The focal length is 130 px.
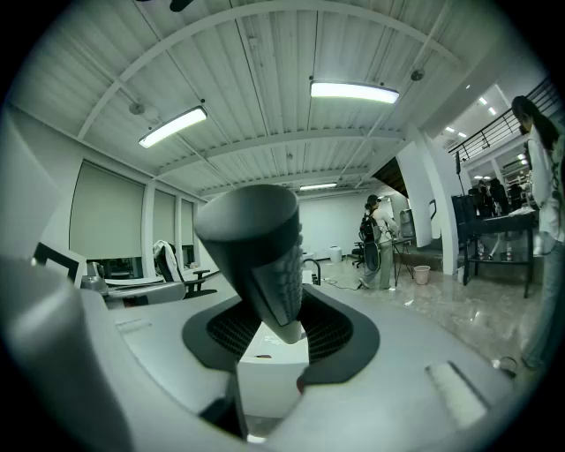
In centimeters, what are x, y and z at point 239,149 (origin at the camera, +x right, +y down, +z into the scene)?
(-76.7, -129.0, 216.6)

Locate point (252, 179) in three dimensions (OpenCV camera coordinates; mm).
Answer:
(-884, -1255, 3837)

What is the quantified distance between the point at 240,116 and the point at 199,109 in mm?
717

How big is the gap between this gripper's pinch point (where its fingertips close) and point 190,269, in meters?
4.414

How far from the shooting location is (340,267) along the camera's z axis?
11.439 feet

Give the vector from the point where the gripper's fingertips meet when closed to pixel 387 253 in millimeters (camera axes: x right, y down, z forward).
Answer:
(1668, 459, 1673)

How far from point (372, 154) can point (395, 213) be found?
10.881ft

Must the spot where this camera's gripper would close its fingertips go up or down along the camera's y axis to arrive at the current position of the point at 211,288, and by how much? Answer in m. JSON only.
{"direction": "down", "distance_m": 1.672}

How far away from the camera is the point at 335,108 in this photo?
5.312 ft

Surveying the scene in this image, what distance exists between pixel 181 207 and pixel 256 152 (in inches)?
115.47

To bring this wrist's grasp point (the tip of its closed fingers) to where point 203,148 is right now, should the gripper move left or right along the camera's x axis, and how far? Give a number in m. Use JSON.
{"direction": "left", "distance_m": 1.515}

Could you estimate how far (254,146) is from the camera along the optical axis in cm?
214.7

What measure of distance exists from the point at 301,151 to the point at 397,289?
10.456 feet

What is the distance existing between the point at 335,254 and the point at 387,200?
3566 millimetres

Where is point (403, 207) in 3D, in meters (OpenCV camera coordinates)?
(4.801, -0.580, 4.207)

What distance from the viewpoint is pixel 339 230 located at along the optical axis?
449.9 centimetres

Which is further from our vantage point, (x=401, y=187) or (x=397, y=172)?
(x=401, y=187)

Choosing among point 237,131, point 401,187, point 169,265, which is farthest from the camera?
point 401,187

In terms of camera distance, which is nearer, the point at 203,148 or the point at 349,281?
the point at 203,148

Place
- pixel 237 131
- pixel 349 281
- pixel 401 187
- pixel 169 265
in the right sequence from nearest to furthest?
pixel 169 265 < pixel 237 131 < pixel 349 281 < pixel 401 187

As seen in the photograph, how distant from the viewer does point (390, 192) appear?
14.957ft

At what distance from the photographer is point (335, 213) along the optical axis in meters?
4.555

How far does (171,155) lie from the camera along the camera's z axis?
2086 millimetres

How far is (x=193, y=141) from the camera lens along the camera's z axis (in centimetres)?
192.0

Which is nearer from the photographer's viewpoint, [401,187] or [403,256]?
[403,256]

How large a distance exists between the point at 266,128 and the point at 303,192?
285.7 centimetres

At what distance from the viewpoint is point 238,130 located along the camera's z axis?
1.935 meters
